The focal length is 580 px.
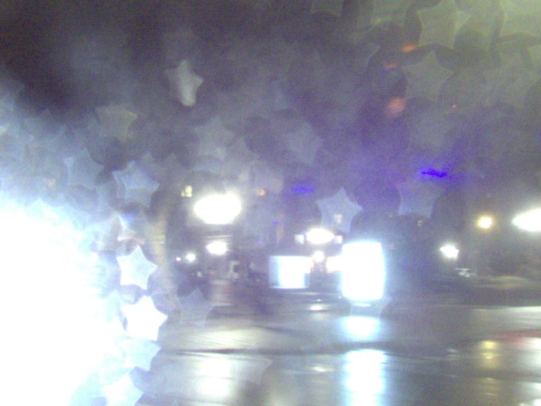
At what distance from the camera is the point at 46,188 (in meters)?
32.1

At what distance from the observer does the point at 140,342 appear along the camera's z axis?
552 inches

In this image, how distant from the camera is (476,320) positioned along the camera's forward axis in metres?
18.9

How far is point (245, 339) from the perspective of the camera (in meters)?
14.1

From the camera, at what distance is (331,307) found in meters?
24.3

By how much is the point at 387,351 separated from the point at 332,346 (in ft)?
3.75

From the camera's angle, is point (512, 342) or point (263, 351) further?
point (512, 342)

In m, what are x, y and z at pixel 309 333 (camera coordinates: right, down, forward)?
(0.97, 3.27, 15.26)

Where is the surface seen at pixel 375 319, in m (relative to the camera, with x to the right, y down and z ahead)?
(3.20, 3.56, 18.88)

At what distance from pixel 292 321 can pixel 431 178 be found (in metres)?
42.9

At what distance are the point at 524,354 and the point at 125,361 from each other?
339 inches

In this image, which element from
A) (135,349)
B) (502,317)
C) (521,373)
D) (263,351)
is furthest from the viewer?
(502,317)

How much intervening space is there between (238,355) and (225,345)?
1.00 m

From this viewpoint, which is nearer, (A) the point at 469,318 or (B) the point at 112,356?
(B) the point at 112,356

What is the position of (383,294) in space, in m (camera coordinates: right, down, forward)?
(3.48, 2.85, 19.20)

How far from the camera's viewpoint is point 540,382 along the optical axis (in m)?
8.65

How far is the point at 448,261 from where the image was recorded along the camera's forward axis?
3207 cm

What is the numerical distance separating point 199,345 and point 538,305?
1625cm

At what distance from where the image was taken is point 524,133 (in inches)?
2564

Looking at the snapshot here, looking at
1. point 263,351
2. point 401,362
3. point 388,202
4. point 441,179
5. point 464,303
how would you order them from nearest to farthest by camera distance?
point 401,362 → point 263,351 → point 464,303 → point 441,179 → point 388,202

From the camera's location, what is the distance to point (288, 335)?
48.3 feet

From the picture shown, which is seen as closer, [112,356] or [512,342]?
[112,356]

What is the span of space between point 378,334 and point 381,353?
2.07m
